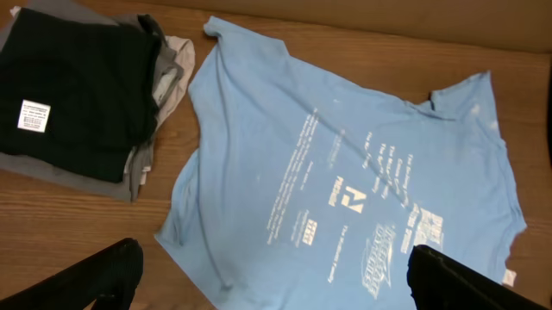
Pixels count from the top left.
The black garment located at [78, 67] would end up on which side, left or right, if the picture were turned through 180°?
right
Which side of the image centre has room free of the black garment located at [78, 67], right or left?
right
